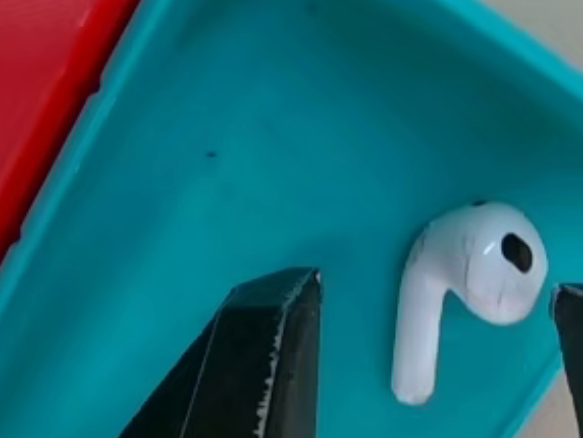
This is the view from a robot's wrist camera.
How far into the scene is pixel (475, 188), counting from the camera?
It's roughly 10.9 centimeters from the lens.
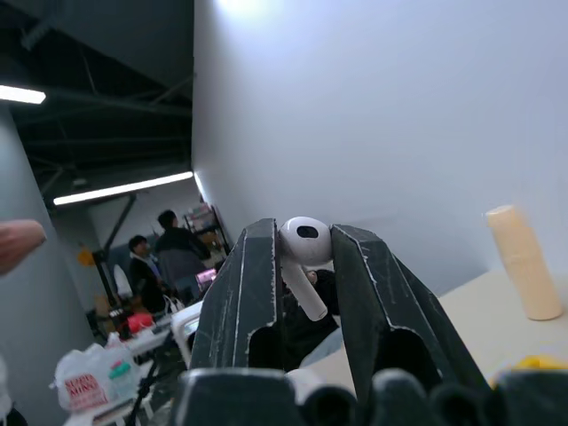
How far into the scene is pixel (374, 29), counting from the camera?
It's roughly 92.8 centimeters from the lens.
